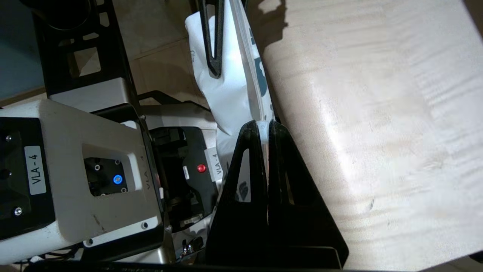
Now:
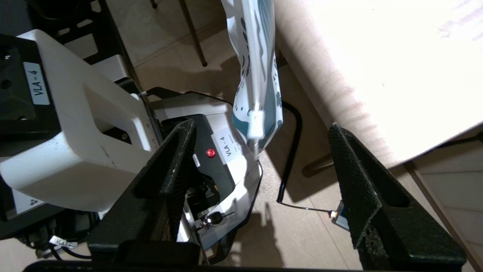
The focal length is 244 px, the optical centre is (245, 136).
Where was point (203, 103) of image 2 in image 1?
[199, 117]
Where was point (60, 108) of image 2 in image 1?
[56, 193]
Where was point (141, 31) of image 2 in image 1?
[149, 22]
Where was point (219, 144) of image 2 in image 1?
[211, 161]
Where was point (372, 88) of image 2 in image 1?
[361, 206]
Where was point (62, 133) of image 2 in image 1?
[56, 222]
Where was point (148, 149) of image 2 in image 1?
[140, 187]
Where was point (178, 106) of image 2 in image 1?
[175, 115]
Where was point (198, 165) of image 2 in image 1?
[187, 178]
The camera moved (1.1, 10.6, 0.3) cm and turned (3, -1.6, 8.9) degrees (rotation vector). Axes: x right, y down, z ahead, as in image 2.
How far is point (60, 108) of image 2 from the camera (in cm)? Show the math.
Match in image 1: (56, 193)
Lens distortion: small
With the camera's turn undone = (56, 193) rotated by (-3, 1.6, -8.9) degrees = (76, 233)
Shift in y = 233 - 108 = 125 px
Pixels from centre = 233 - 136 = 97 px
Depth = (focal length × move down - pixels from centre × move ahead) / shift = (244 × 10.6 - 97 × 0.3) / 125 = (2586.4 - 29.1) / 125 = 2557.3 / 125 = 20.5 cm
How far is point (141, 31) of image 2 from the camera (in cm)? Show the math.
Match in image 1: (149, 22)
Lens distortion: small
With the camera's turn undone = (149, 22) rotated by (-3, 1.6, -8.9) degrees = (144, 53)
Shift in y = 53 - 31 = 22 px
Pixels from centre = 53 - 136 = -83 px
Depth = (focal length × move down - pixels from centre × move ahead) / shift = (244 × 10.6 - (-83) × 0.3) / 22 = (2586.4 - (-24.9)) / 22 = 2611.3 / 22 = 118.7 cm
